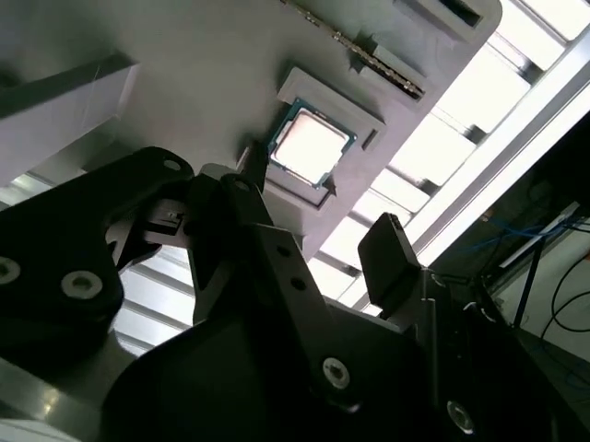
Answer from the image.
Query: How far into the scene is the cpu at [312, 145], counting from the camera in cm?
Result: That's 19.2 cm.
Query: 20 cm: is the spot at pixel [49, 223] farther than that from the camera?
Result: no
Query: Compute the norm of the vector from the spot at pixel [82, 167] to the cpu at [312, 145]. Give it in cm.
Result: Somewhere around 13.9 cm.
